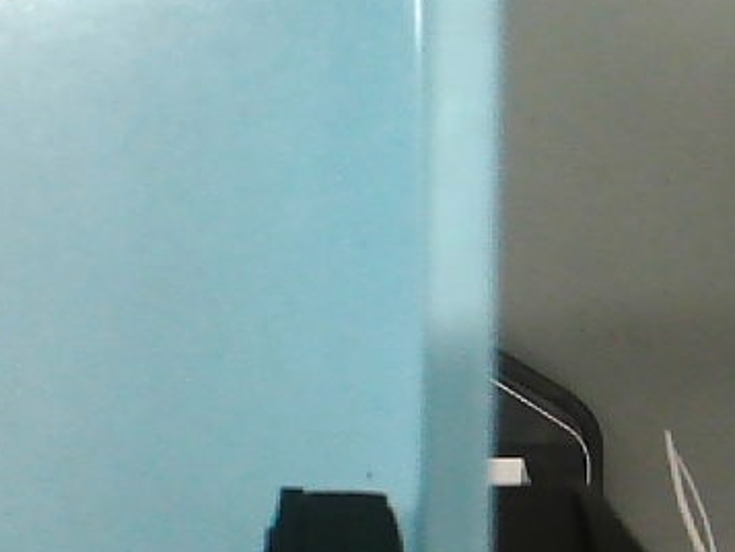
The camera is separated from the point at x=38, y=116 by 7.2in.
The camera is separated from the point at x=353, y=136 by 7.0in.
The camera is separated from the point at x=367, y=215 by 7.1in.
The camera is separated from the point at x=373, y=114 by 7.0in.
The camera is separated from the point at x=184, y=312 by 7.3in.
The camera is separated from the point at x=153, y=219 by 7.2in.
